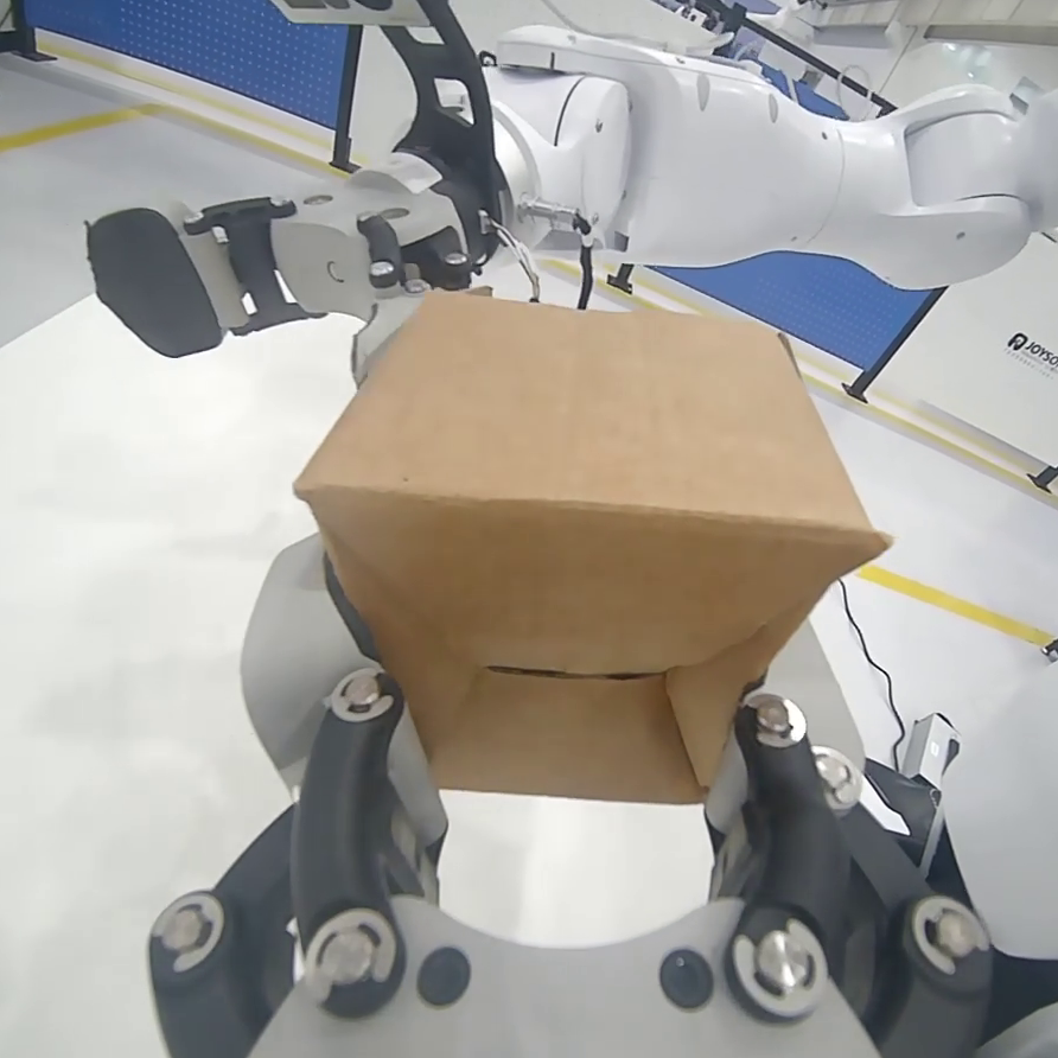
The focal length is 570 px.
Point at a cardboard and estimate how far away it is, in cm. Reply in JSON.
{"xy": [581, 526], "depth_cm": 7.4}
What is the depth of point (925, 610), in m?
1.94
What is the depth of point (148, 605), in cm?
31.1
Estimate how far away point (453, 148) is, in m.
0.24
